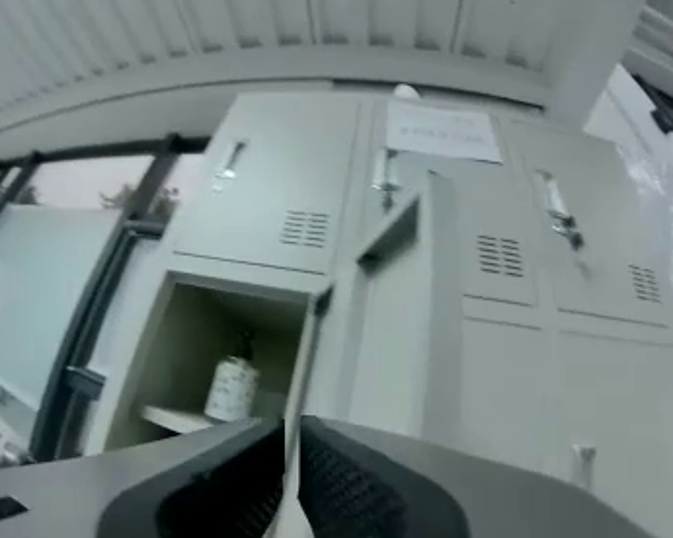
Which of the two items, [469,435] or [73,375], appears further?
[73,375]

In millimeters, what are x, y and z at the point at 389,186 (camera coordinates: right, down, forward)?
(89, -137, 485)

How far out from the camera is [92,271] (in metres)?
1.205

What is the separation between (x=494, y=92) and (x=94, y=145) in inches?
110.21

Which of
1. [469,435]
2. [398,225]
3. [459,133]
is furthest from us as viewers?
[459,133]

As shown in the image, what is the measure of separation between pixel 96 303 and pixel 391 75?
6.177ft

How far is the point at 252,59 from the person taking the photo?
144.0 centimetres

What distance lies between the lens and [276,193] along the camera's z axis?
19.01 inches

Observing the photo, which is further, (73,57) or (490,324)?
(73,57)

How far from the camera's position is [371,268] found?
26.8 cm

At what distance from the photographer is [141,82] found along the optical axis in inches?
57.61

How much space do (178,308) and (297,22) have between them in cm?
167.7

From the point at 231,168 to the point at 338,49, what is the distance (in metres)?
1.402

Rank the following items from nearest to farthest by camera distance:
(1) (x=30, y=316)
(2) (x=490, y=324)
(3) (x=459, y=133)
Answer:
(2) (x=490, y=324) → (3) (x=459, y=133) → (1) (x=30, y=316)

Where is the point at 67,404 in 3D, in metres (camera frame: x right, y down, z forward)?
(-1.288, 0.676, 1.012)

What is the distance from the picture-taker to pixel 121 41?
1.324 m

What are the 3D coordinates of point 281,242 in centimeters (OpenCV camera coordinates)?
(-8.1, -4.0, 43.8)

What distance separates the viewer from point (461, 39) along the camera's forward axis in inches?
52.22

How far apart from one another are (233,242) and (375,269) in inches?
10.51

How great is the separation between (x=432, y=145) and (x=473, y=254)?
23.7 cm

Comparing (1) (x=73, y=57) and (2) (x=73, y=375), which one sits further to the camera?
(1) (x=73, y=57)

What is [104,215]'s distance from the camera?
4.868 feet

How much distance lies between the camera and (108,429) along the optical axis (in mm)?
303
